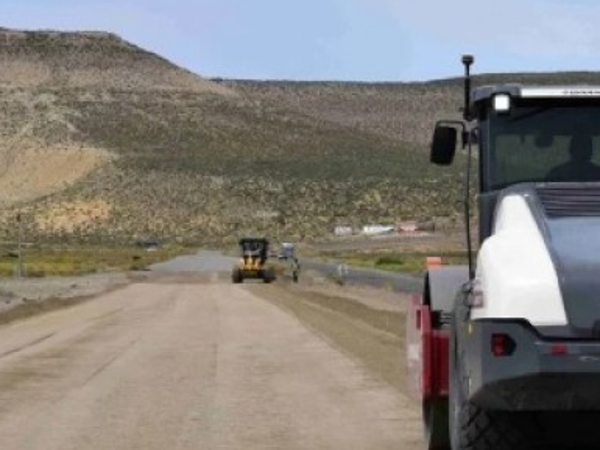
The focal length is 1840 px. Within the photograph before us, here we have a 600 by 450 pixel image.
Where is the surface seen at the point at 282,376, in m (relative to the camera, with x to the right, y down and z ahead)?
(-0.25, 2.17, 26.50)

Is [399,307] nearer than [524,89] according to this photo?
No

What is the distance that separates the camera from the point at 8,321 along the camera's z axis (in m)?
50.1

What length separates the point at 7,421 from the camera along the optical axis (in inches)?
773

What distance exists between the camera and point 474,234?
14807 millimetres

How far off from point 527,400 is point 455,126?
2.65 m

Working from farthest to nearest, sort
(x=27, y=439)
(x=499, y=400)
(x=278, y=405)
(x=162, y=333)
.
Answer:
(x=162, y=333)
(x=278, y=405)
(x=27, y=439)
(x=499, y=400)

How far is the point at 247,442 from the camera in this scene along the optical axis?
56.2 feet

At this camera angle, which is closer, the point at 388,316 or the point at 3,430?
the point at 3,430

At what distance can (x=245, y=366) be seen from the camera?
28664 mm

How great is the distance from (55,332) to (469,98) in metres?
27.7

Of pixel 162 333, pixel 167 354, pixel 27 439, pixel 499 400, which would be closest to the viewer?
pixel 499 400

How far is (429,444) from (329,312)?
36264 millimetres

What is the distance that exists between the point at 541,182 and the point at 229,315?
35999 mm

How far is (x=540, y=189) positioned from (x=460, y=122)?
1015 millimetres

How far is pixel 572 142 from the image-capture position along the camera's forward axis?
14205 mm

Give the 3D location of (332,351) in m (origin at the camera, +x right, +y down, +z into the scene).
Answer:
(0.58, 2.23, 32.59)

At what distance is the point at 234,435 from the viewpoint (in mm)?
17929

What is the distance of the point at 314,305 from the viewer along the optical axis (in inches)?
2250

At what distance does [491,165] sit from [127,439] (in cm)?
510

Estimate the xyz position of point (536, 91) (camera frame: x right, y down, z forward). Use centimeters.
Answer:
(182, -103, 1411)

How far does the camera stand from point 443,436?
1581 centimetres

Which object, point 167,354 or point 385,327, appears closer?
point 167,354
